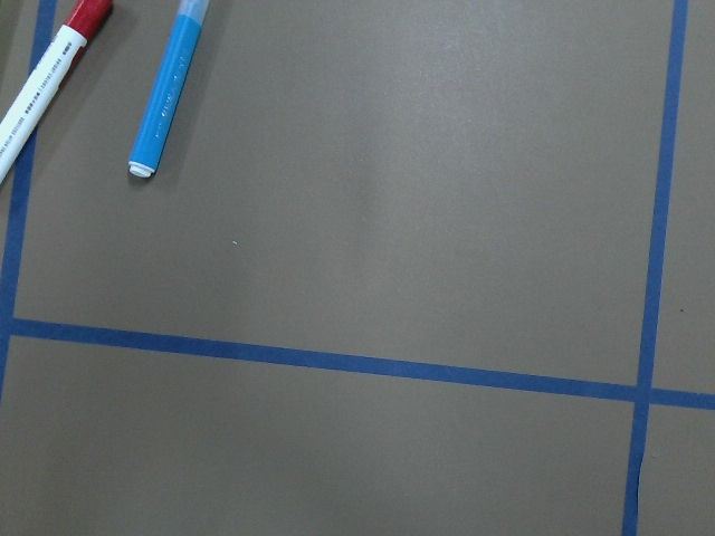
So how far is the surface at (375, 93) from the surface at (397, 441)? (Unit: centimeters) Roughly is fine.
22cm

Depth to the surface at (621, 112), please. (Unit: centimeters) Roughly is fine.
34cm

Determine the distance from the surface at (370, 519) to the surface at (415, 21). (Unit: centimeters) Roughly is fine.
31cm

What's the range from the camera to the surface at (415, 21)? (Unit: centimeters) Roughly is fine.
33cm

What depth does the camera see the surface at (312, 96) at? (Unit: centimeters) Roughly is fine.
32cm

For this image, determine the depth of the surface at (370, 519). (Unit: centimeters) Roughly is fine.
31cm

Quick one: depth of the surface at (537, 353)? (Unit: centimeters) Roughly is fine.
33cm

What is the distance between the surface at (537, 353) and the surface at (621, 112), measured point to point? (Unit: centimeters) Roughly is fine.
17cm

